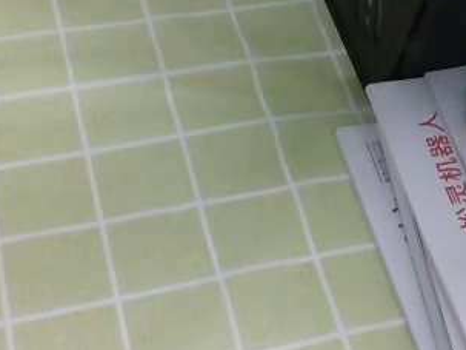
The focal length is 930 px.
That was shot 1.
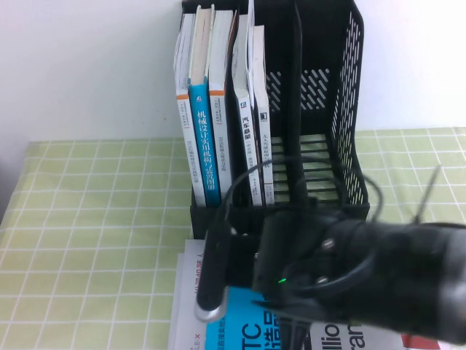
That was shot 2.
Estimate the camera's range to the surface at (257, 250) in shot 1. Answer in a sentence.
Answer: From the look of it, the surface at (257, 250) in shot 1 is 462 millimetres from the camera.
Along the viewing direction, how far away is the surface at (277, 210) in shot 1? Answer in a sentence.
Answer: The distance from the camera to the surface at (277, 210) in shot 1 is 475 millimetres.
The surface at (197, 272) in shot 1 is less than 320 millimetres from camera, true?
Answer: No.
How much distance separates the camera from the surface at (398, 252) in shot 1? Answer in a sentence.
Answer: In camera coordinates, the surface at (398, 252) in shot 1 has a depth of 465 millimetres.
